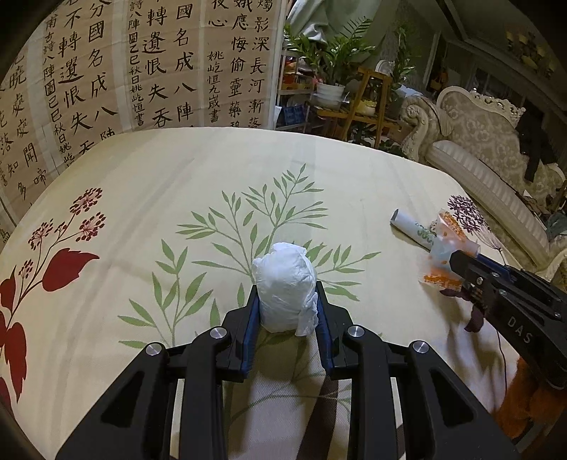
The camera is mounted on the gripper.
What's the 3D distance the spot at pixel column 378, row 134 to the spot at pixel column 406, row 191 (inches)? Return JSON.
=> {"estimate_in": 41.2}
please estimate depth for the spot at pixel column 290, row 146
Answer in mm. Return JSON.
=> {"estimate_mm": 306}
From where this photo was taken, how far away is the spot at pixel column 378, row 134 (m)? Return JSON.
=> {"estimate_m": 1.084}
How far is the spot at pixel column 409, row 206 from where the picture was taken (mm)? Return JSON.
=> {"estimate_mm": 242}
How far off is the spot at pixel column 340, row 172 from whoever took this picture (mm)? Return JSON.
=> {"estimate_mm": 270}
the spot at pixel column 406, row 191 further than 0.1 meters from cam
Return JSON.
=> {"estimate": true}
